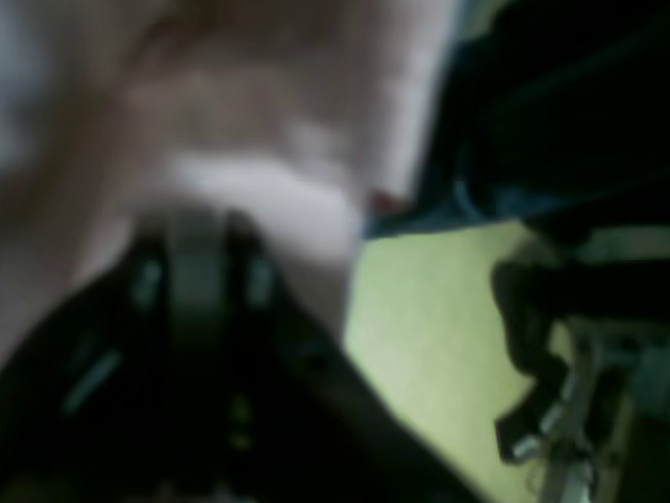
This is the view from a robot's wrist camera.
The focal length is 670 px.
Let me know the depth of point (x=530, y=100).
A) 0.84 m B) 0.48 m
Answer: A
Work out how far point (x=445, y=297) is from point (x=136, y=123).
A) 0.85 m B) 1.52 m
Answer: B
Find the depth of point (x=514, y=441).
A) 2.52 m B) 1.72 m
Answer: B
Do you think point (x=136, y=123) or point (x=423, y=252) is closer to the camera?
A) point (x=136, y=123) B) point (x=423, y=252)
Answer: A
Can you tell how far point (x=84, y=105) is from the camera?
A) 0.03 m B) 0.06 m C) 0.13 m D) 0.01 m
Answer: C
